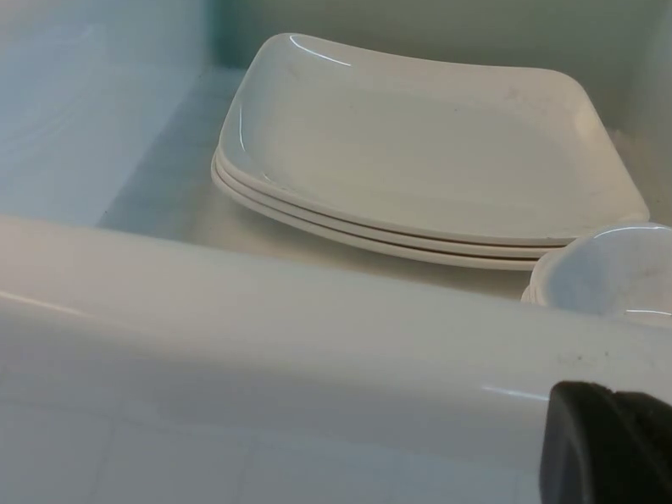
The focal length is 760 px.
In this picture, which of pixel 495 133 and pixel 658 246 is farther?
pixel 495 133

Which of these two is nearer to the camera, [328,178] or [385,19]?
[328,178]

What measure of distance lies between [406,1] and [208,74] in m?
0.16

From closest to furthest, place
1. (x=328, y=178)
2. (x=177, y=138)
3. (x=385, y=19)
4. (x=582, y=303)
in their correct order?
(x=582, y=303), (x=328, y=178), (x=177, y=138), (x=385, y=19)

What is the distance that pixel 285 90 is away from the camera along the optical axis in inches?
20.05

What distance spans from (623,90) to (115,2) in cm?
38.8

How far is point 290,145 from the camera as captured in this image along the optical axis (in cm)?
45.5

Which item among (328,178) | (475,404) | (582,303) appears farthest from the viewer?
(328,178)

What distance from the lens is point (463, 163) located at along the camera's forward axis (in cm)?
47.8

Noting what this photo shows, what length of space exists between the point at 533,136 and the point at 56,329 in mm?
435

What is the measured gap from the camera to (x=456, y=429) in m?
0.13

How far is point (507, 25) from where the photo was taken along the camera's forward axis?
1.889 feet

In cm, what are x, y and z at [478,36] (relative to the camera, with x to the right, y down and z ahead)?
(10.8, -16.4, 58.2)

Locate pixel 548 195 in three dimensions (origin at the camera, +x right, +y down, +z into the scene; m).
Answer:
(0.127, -0.034, 0.458)

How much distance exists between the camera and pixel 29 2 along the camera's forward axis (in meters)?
0.31

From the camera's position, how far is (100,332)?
0.451ft

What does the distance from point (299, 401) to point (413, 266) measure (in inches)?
10.33

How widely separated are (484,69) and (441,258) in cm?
25.1

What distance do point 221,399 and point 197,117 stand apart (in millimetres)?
411

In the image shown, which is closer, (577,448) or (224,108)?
(577,448)

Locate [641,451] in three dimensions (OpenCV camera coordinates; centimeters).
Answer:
(3.7, 2.4, 9.3)

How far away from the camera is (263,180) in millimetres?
396

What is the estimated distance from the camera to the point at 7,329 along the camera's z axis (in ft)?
0.47
